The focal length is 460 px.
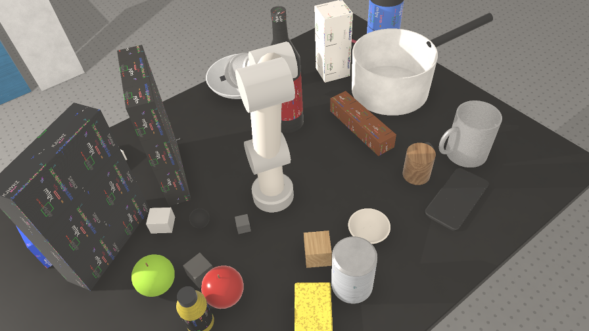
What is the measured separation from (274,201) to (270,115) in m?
0.256

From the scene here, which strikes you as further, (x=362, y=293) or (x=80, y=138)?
(x=362, y=293)

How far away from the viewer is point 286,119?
3.500ft

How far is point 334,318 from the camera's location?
796 mm

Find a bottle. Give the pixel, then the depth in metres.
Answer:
[194,310], 0.732 metres

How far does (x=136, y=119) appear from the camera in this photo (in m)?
0.787

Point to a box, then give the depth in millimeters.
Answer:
(74, 195), 753 millimeters

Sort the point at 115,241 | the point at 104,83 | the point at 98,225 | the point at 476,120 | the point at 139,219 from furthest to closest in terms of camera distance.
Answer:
the point at 104,83 > the point at 476,120 > the point at 139,219 > the point at 115,241 > the point at 98,225

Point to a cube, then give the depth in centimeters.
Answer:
(197, 268), 83.1 centimeters

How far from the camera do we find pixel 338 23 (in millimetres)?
1094

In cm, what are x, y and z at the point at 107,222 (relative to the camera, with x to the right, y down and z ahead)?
(-34.5, 10.5, 85.0)

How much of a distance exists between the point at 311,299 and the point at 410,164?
0.348 meters

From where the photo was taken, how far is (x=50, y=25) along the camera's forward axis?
2.373 m

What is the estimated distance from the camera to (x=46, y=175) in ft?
2.255

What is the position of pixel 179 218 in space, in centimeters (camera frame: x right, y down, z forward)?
(-23.8, 11.0, 95.3)

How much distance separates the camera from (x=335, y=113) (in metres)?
1.121

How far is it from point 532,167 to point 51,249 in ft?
3.109

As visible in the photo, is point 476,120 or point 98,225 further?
point 476,120

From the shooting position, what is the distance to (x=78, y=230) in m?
0.783

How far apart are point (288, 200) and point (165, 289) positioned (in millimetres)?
293
